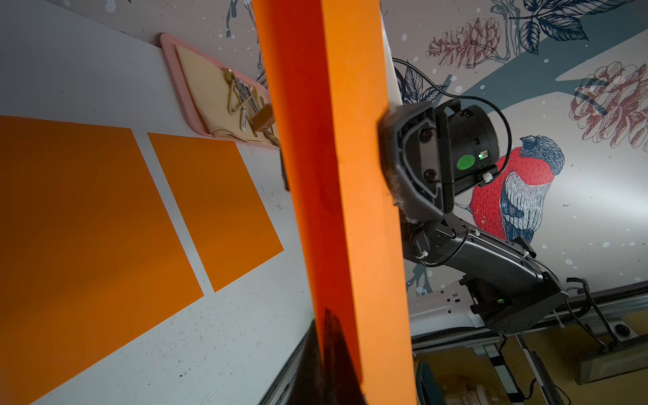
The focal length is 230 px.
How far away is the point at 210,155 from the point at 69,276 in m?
0.31

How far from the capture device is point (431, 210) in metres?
0.14

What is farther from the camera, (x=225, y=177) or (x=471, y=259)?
(x=225, y=177)

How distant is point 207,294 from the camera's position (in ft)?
1.24

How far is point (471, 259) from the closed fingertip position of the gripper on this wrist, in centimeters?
24.8

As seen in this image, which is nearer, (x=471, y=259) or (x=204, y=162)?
(x=471, y=259)

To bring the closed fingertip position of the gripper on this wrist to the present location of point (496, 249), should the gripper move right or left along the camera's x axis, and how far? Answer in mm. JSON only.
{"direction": "right", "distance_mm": 210}

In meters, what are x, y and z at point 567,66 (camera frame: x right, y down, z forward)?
(0.584, -0.294, 0.541)

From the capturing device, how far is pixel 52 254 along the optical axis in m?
0.26

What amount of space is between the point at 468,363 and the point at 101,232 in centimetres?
103.6

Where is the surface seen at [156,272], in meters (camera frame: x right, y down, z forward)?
(-0.242, 0.103, 0.333)

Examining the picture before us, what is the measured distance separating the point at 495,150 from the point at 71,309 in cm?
46.7

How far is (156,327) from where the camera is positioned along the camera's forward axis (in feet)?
1.00

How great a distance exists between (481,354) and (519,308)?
49.3cm

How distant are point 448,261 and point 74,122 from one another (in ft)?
1.77

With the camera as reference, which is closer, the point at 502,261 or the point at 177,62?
the point at 502,261

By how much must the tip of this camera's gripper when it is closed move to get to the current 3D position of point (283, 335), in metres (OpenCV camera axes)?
(-0.079, 0.213, 0.370)

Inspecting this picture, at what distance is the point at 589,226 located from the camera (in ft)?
1.86

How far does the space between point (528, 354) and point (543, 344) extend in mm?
181

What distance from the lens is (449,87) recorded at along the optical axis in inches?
25.33

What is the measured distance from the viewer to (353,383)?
6.2 centimetres

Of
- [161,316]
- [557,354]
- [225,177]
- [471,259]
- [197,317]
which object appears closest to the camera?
[471,259]

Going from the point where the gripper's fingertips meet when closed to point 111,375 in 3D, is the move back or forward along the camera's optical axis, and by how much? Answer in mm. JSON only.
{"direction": "forward", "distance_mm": 161}

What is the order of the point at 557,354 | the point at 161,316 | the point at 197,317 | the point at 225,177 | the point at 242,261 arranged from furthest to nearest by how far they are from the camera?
the point at 557,354 → the point at 225,177 → the point at 242,261 → the point at 197,317 → the point at 161,316

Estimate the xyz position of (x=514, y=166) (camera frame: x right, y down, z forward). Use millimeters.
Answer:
(518, -78, 612)

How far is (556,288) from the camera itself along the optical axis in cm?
29.8

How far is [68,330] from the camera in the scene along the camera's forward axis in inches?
9.64
